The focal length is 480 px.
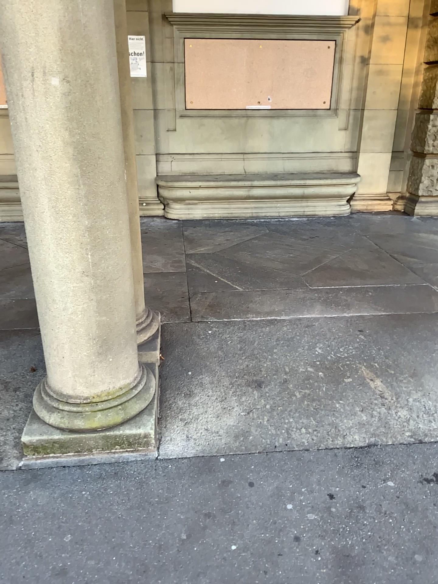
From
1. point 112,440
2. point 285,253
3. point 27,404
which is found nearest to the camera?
point 112,440

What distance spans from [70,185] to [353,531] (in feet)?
5.40

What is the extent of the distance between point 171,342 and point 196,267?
1.38 m

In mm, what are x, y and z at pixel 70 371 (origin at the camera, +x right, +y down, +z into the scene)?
(-639, 374, 2092)

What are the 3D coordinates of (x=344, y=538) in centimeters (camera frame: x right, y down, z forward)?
(46, 92, 175)

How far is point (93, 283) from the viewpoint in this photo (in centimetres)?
193

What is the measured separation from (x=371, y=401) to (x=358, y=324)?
88cm

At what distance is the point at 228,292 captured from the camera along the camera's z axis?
3814 mm

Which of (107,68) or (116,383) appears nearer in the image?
(107,68)

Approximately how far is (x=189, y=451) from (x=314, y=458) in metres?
0.55

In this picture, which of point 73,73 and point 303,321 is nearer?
point 73,73

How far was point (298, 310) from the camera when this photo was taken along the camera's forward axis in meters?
3.50

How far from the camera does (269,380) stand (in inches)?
105

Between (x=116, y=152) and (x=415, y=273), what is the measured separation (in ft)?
10.2

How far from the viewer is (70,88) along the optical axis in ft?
5.47

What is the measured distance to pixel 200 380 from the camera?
2670 millimetres

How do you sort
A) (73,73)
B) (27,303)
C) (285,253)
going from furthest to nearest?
1. (285,253)
2. (27,303)
3. (73,73)

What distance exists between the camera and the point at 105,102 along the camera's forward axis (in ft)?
5.75

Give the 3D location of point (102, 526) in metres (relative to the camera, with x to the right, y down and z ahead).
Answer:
(-0.43, 0.90, 1.80)

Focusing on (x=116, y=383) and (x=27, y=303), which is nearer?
(x=116, y=383)

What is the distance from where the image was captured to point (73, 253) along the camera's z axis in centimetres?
187

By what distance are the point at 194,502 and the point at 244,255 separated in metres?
2.97

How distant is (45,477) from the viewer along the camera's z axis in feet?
6.63
